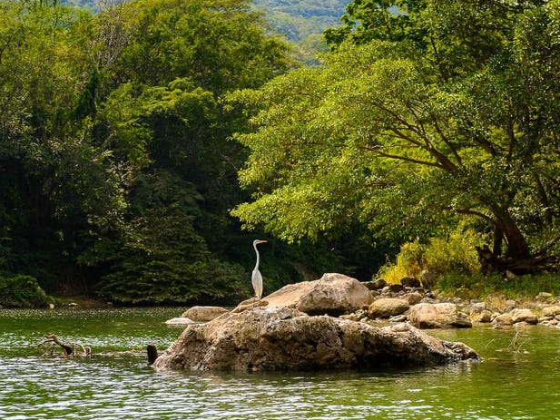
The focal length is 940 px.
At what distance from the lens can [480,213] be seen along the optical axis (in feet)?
114

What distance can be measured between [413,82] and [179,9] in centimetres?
3913

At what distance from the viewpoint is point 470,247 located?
37944mm

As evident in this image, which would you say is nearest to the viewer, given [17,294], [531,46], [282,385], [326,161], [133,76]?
[282,385]

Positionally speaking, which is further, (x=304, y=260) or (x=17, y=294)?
(x=304, y=260)

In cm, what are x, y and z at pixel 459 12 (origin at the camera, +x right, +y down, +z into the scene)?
(627, -690, 3294)

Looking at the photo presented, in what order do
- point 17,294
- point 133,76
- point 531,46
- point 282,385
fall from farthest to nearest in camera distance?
point 133,76
point 17,294
point 531,46
point 282,385

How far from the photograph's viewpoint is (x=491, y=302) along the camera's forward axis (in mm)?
32560

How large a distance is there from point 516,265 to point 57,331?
16871 millimetres

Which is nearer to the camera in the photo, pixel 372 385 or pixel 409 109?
pixel 372 385

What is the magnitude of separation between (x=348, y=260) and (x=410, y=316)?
144 ft

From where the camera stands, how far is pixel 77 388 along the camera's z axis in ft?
49.6

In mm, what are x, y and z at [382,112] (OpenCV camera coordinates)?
(3484, -3300, 32055)

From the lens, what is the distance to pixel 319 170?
115ft

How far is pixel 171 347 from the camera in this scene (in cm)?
1819

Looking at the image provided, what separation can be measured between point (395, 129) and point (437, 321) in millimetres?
8721

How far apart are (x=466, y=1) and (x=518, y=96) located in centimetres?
544

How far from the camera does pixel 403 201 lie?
108 feet

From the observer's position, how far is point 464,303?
109ft

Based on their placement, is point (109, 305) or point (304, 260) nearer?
point (109, 305)

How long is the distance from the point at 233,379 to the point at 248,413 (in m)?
3.57

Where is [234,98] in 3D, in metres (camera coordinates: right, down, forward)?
(-2.27, -5.57, 46.99)

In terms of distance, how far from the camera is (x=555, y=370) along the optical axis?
656 inches
